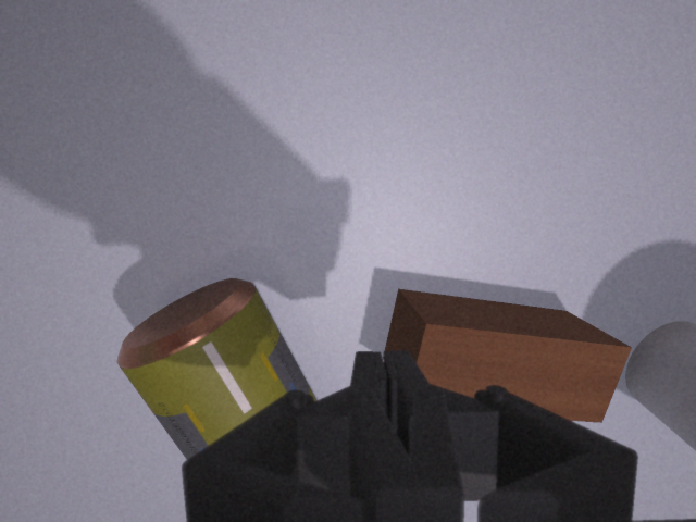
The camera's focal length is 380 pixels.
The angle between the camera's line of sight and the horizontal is 73°.
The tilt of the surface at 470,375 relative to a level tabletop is 0°.
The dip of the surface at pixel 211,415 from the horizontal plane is 2°.
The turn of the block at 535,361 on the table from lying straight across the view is 10°.
